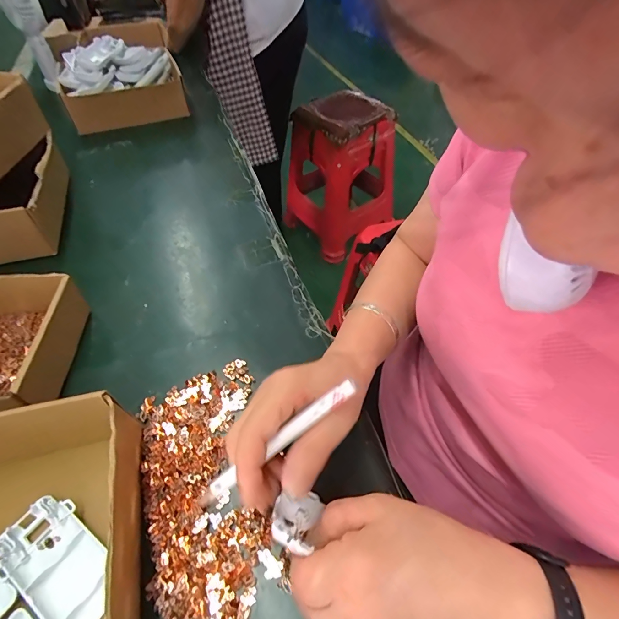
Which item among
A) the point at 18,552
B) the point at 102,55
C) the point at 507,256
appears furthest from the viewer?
the point at 102,55

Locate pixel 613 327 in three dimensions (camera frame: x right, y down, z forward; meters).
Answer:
(0.149, 0.009, 0.170)

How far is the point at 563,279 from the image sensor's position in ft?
0.492

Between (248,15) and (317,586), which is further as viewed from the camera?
(248,15)

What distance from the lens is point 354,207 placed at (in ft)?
4.391

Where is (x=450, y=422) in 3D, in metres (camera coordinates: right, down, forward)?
(0.130, 0.104, 0.319)

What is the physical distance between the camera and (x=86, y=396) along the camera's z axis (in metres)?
0.249

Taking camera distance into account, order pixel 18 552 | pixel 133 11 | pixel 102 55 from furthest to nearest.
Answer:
pixel 133 11 → pixel 102 55 → pixel 18 552

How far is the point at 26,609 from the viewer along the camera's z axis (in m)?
0.222

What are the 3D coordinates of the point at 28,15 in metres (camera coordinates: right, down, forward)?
(-0.533, -0.557, 0.656)

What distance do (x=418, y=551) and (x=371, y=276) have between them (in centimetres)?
25.3

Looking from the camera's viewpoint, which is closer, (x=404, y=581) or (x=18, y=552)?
(x=404, y=581)

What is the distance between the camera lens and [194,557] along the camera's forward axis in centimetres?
24.3

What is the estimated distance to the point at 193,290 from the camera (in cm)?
40.2

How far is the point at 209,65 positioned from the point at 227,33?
8.7cm

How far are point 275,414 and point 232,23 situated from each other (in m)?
0.983

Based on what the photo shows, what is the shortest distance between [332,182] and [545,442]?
115.0 centimetres

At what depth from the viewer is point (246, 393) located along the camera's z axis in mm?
323

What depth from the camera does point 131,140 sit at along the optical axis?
626 mm

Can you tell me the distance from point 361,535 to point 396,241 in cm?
28.3

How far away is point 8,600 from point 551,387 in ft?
1.201

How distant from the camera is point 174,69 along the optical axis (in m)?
0.635

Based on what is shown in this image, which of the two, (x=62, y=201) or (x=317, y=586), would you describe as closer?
(x=317, y=586)
